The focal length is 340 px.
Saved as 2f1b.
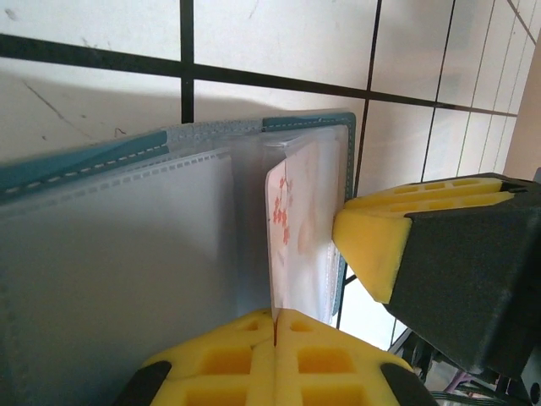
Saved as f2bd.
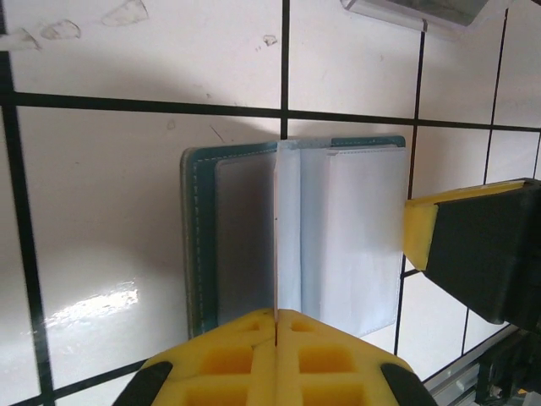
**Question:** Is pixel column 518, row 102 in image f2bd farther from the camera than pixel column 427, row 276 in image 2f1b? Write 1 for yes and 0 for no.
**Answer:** 1

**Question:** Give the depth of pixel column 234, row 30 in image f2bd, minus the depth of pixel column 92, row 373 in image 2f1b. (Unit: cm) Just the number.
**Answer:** 5.4

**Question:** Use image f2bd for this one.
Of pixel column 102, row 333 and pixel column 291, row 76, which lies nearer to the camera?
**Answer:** pixel column 102, row 333

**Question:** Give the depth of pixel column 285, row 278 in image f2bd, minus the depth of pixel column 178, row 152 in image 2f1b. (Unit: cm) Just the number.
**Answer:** 5.8

